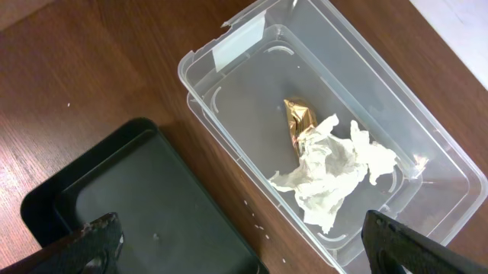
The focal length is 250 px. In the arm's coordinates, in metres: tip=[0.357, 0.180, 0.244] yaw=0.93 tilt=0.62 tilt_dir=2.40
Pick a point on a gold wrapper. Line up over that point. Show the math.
Gold wrapper: pixel (300, 115)
Where the gripper would land: (230, 189)
Offset right in the picture ≈ 0.091 m
Offset up in the picture ≈ 0.100 m
Picture right, in the arm's axes = (cos(yaw), sin(yaw)) = (cos(0.93), sin(0.93)) = (0.598, 0.802)
Picture up, in the arm's axes = (-sin(yaw), cos(yaw)) = (-0.802, 0.598)
Move = offset right × picture right + offset up × picture up = 0.091 × (0.598, 0.802) + 0.100 × (-0.802, 0.598) = (-0.026, 0.133) m
New position = tip + move = (0.357, 0.180) + (-0.026, 0.133) = (0.331, 0.313) m
Distance to move = √((-0.026)² + 0.133²) = 0.136 m
Lined up to begin with (within 0.02 m)? 0.136 ≥ 0.02, so no
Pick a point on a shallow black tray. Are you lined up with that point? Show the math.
Shallow black tray: pixel (130, 179)
Where the gripper would land: (230, 189)
Offset right in the picture ≈ -0.137 m
Offset up in the picture ≈ 0.014 m
Picture right, in the arm's axes = (cos(yaw), sin(yaw)) = (cos(0.93), sin(0.93)) = (0.598, 0.802)
Picture up, in the arm's axes = (-sin(yaw), cos(yaw)) = (-0.802, 0.598)
Move = offset right × picture right + offset up × picture up = -0.137 × (0.598, 0.802) + 0.014 × (-0.802, 0.598) = (-0.093, -0.102) m
New position = tip + move = (0.357, 0.180) + (-0.093, -0.102) = (0.264, 0.078) m
Distance to move = √((-0.093)² + (-0.102)²) = 0.138 m
Lined up (within 0.02 m)? 0.138 ≥ 0.02, so no
